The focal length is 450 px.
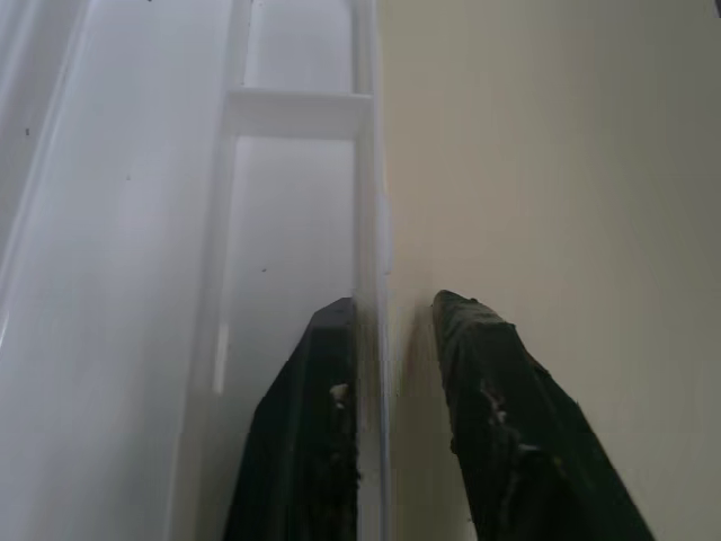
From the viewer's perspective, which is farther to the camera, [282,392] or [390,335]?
[390,335]

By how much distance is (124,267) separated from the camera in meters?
0.102

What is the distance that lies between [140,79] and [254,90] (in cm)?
3.2

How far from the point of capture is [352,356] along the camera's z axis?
75 mm

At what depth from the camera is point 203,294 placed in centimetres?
10.2

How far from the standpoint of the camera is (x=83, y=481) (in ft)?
0.286

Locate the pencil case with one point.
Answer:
[282,112]

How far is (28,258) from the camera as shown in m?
0.100

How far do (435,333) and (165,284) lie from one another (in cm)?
6.2

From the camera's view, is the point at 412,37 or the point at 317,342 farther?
the point at 412,37

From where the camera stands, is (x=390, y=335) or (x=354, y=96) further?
(x=354, y=96)

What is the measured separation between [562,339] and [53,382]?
11.5cm

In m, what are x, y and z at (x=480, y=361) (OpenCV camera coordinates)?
(0.019, 0.014, 0.072)

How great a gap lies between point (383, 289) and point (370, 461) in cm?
3.8

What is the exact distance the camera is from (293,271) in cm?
10.6

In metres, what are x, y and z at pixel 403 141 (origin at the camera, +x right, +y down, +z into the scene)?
(0.012, -0.036, 0.122)

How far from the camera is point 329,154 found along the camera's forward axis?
0.119 metres

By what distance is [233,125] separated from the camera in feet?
0.391
